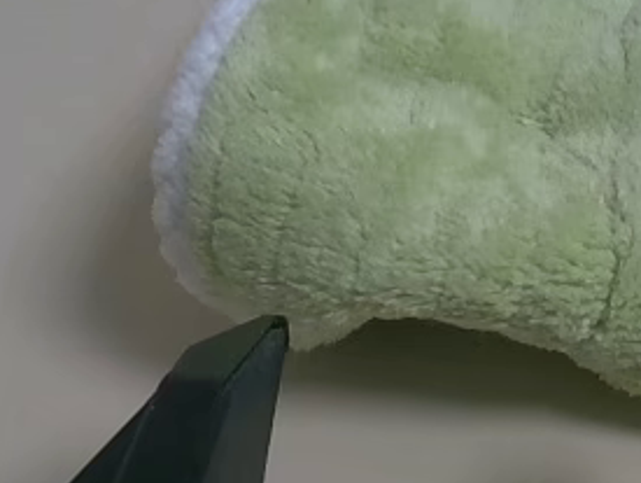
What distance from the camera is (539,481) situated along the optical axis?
0.164 m

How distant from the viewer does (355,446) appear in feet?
0.577

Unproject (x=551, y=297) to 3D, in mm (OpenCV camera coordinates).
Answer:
(35, 8, 138)

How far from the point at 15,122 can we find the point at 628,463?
0.169 meters

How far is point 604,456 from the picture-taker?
16.5 centimetres

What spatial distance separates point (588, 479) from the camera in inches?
6.39

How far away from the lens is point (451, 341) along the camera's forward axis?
187 mm

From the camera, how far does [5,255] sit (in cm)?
21.7

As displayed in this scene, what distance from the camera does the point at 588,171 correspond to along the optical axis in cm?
14.1

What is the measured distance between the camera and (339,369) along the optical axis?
18.8 cm

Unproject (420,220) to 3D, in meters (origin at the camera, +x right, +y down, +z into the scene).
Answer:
(0.015, -0.003, 0.137)

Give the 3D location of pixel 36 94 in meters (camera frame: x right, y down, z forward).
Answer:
(-0.070, -0.036, 0.250)

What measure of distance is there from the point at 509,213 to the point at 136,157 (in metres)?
0.118

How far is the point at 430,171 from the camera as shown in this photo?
0.458 ft
